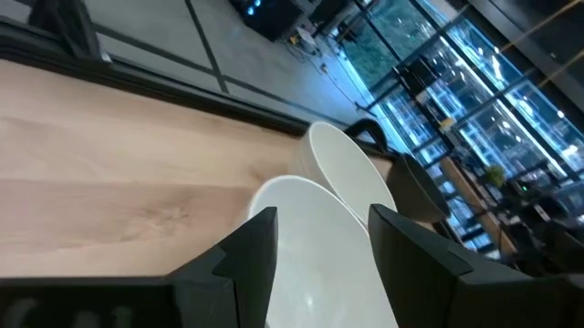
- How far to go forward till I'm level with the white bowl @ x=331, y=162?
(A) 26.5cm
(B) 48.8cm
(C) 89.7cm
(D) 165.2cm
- A
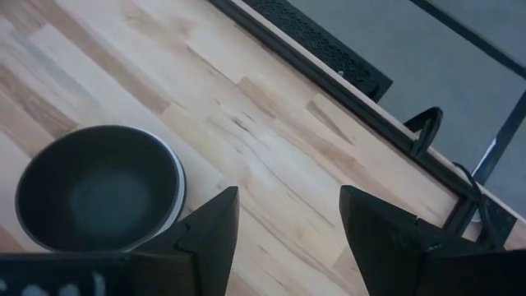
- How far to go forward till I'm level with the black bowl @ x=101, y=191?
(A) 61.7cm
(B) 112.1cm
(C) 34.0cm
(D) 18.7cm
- D
